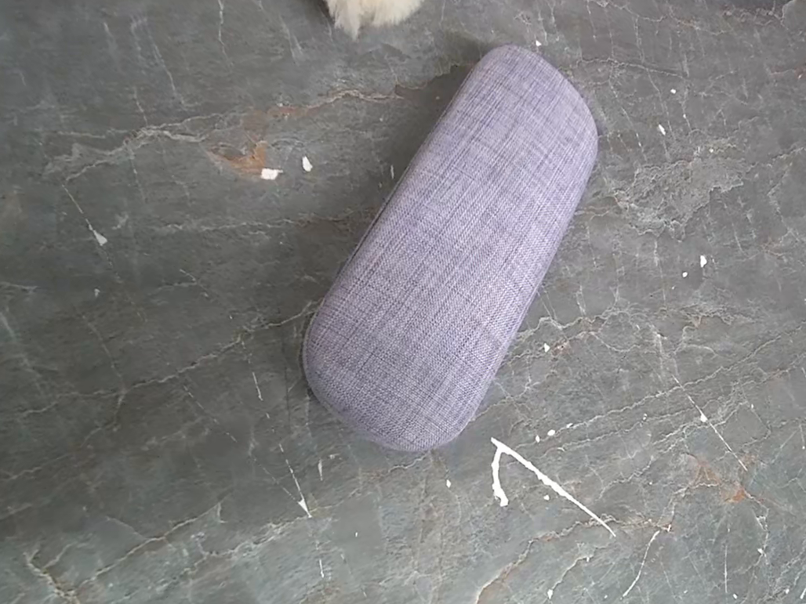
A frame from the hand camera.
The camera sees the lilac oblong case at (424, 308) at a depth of 6.5 inches.
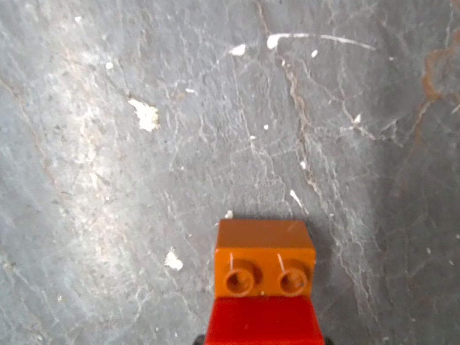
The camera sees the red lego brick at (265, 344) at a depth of 3.0 inches.
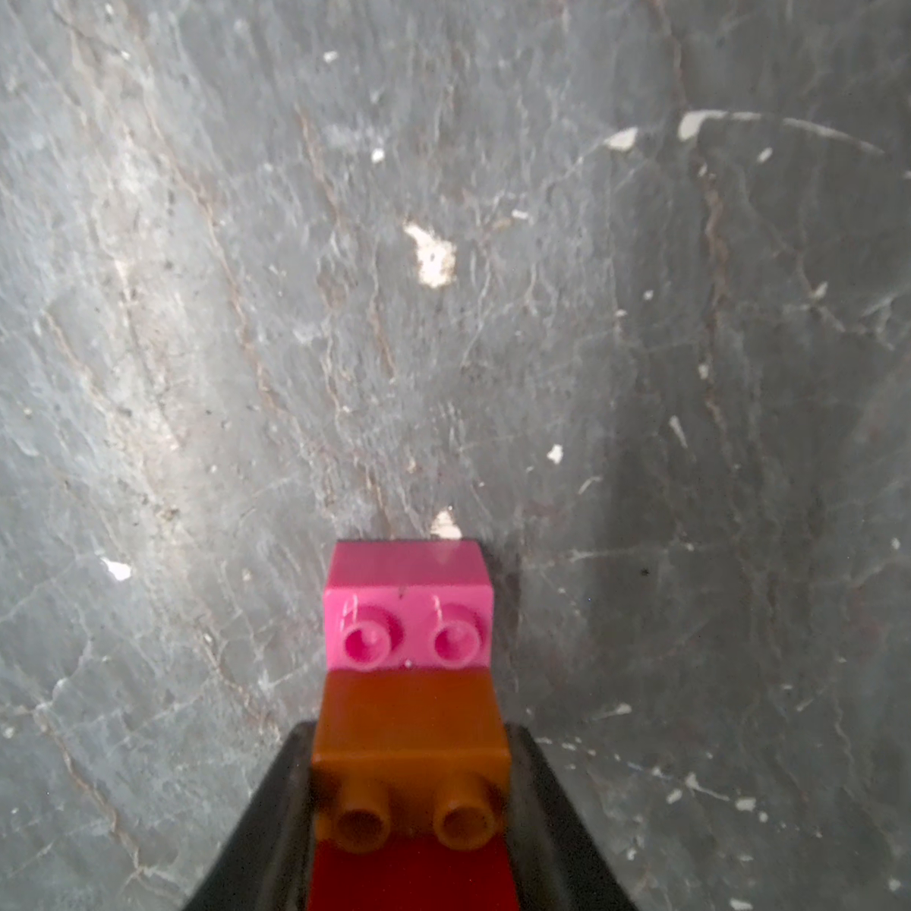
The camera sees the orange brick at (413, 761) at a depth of 3.1 inches.
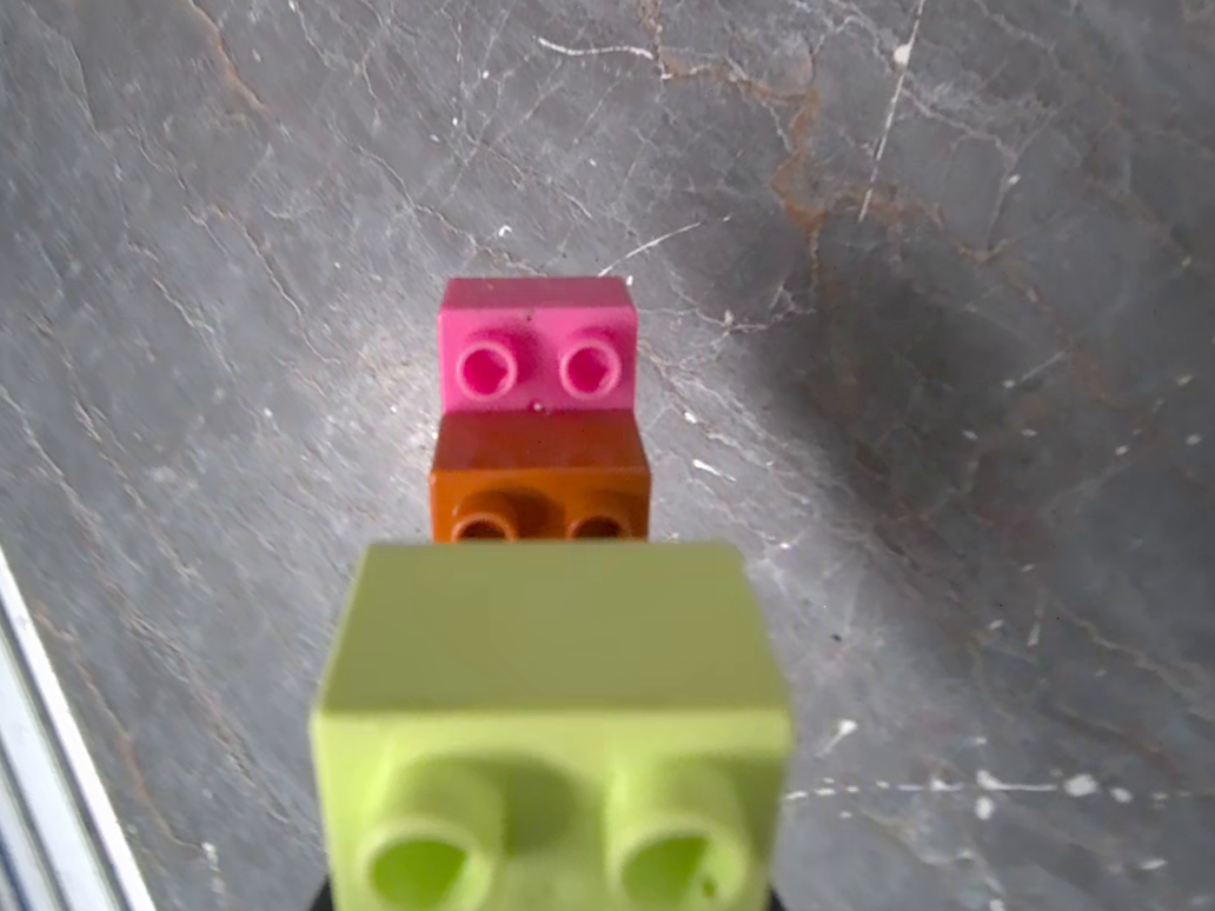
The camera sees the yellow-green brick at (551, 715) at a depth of 2.2 inches.
